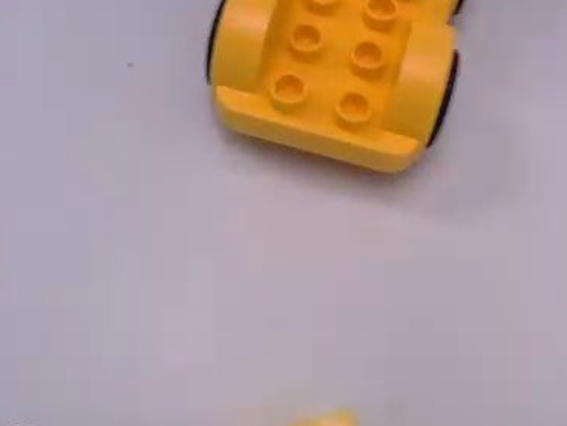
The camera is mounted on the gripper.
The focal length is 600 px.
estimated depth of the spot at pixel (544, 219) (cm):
16
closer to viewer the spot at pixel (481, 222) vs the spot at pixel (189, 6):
spot at pixel (481, 222)
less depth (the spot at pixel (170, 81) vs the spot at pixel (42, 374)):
spot at pixel (42, 374)
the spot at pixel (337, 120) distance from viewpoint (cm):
14
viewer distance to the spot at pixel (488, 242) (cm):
16
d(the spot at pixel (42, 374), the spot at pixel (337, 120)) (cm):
9
